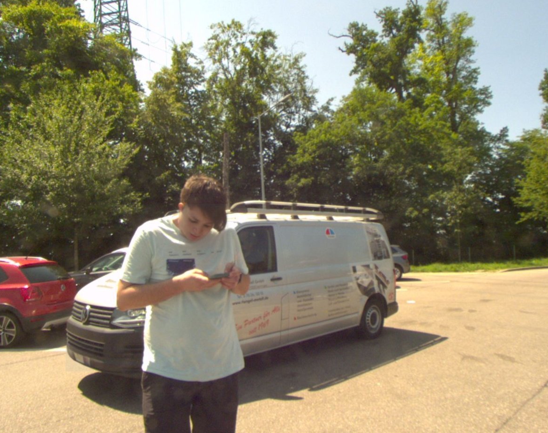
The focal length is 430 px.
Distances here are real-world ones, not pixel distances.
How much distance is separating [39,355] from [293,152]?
25242 mm

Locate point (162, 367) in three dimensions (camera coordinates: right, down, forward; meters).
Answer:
(-0.48, 0.65, 1.76)

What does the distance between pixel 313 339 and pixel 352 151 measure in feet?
85.7

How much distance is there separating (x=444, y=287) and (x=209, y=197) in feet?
47.5

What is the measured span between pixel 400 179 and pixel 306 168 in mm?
6018

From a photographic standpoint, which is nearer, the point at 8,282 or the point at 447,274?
the point at 8,282

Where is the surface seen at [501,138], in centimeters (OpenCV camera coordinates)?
(2057, -690, 4003)

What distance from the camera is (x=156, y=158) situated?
982 inches

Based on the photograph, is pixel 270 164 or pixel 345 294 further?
pixel 270 164

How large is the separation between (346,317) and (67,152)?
46.5 ft

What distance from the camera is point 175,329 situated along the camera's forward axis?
176 cm

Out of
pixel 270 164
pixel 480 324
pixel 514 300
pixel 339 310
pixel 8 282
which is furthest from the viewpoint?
pixel 270 164

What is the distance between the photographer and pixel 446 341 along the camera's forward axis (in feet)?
23.1

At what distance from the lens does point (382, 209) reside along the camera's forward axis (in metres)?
27.7

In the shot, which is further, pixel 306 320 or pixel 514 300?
pixel 514 300

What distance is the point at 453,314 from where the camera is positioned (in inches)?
379

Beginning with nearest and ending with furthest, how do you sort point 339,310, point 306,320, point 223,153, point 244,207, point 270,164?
point 306,320
point 339,310
point 223,153
point 244,207
point 270,164

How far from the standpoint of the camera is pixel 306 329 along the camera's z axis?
18.1 ft

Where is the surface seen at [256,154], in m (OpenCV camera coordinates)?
(-1.24, -4.07, 29.10)

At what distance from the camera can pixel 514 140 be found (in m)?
44.2

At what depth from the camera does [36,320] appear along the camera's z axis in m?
6.68

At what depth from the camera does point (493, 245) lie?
35.6 meters

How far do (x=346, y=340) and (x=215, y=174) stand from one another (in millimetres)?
21836
